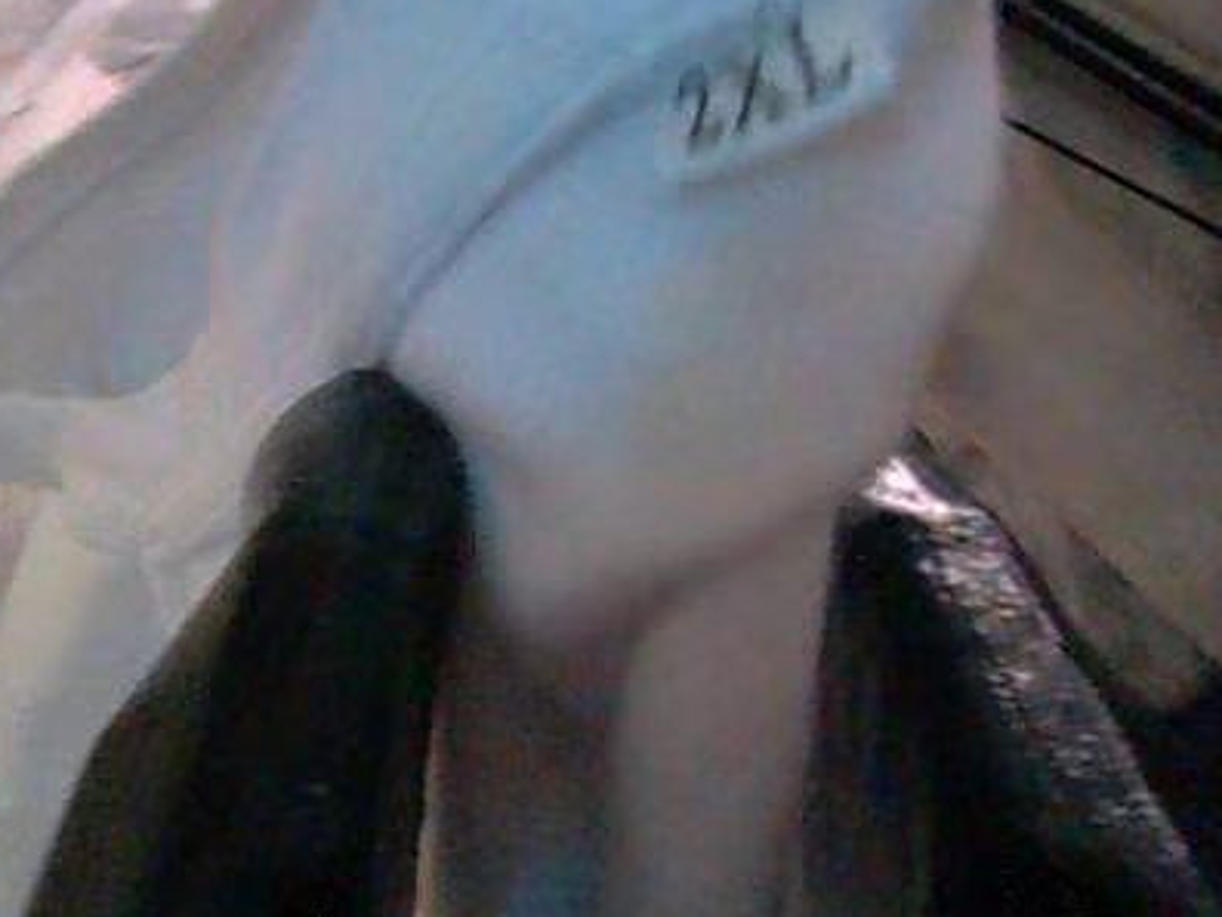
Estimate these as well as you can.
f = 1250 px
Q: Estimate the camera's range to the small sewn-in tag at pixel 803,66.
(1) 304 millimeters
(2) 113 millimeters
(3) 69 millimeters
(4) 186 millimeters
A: 3
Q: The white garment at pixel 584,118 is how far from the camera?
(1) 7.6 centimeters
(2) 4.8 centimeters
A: 1
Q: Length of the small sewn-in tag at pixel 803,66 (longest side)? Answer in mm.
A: 13 millimeters.
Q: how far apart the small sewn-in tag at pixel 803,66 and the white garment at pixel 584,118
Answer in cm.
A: 1.4 centimeters.
